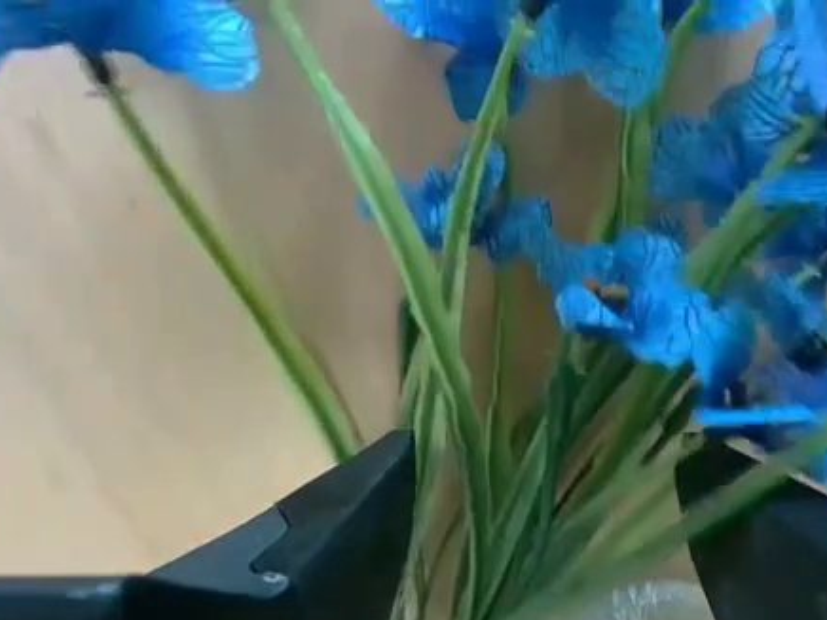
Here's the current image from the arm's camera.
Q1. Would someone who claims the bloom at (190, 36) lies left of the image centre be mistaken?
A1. No.

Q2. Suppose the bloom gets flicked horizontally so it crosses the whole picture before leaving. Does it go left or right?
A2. Right.

